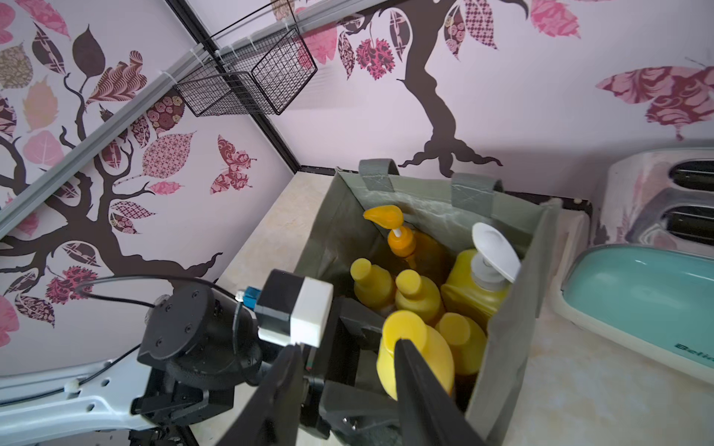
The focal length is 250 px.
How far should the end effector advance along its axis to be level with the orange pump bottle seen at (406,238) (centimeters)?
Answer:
22.6
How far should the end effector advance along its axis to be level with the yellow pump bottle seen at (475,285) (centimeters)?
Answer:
15.0
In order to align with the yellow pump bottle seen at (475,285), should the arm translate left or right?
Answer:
right
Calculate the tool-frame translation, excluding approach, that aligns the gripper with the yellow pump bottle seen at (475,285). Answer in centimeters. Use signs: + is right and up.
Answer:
[13.7, -9.8]
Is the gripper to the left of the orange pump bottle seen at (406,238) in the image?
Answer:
Yep.
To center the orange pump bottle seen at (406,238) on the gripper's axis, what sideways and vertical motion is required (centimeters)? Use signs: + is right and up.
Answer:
[7.6, -8.9]
